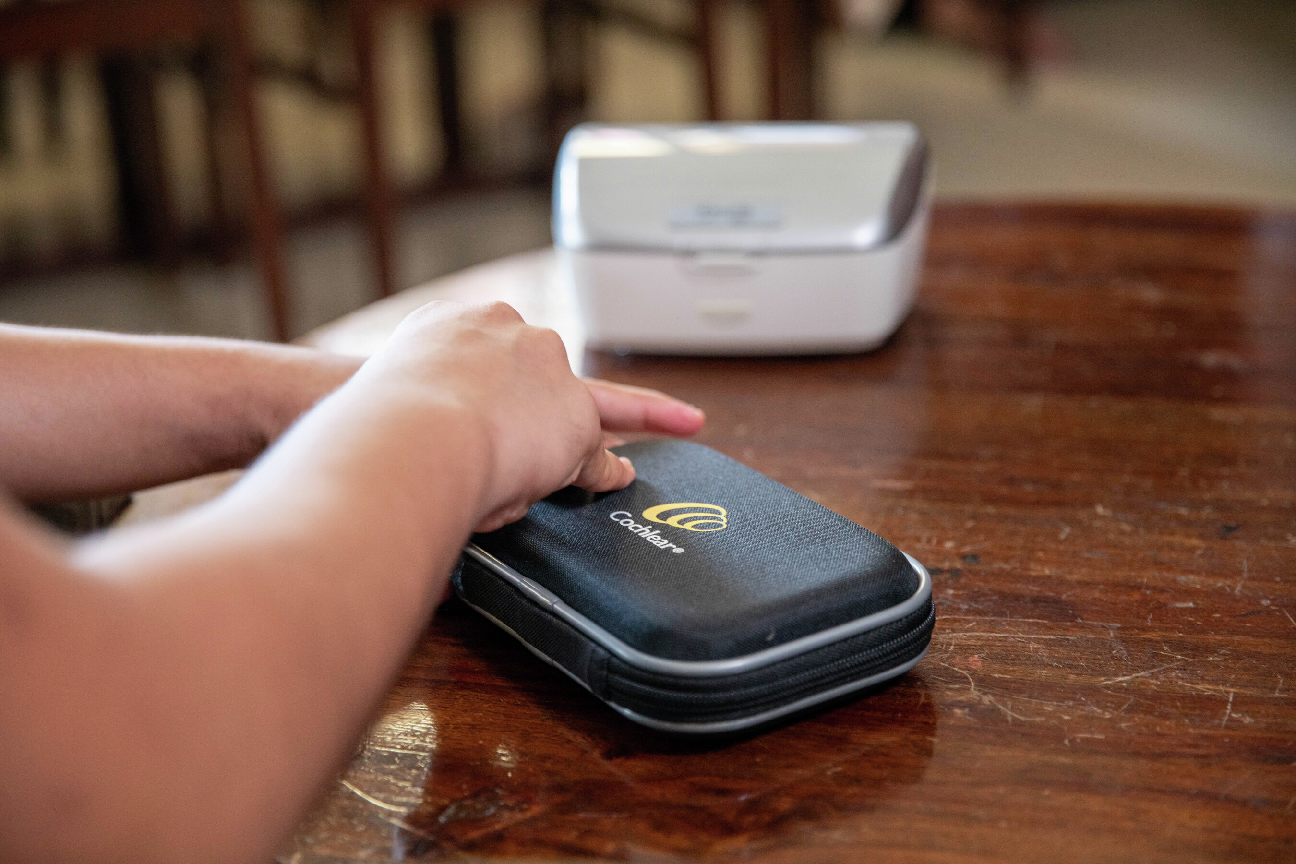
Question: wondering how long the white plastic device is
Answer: 20.7 centimetres

